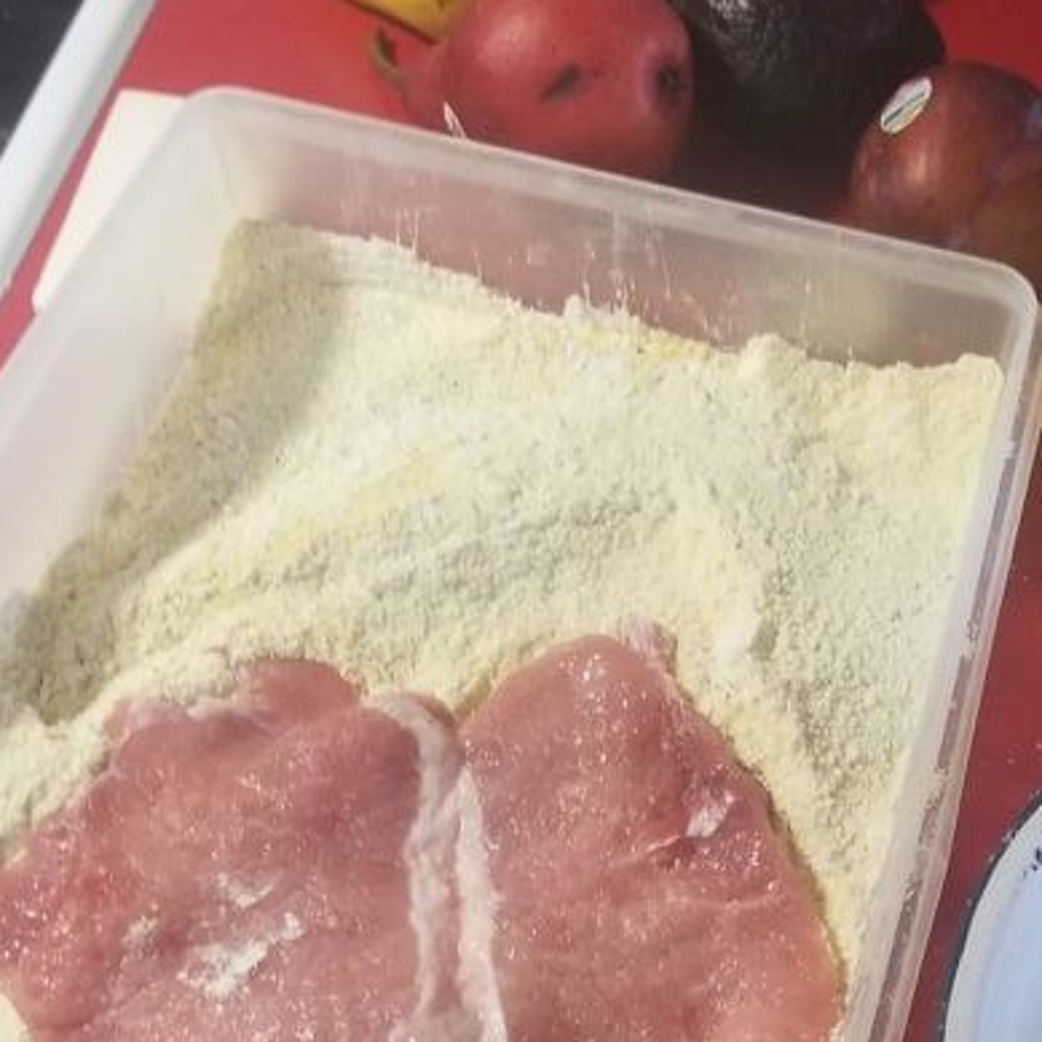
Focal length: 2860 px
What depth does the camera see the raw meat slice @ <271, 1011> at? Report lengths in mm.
From the lens, the raw meat slice @ <271, 1011> is about 653mm away.
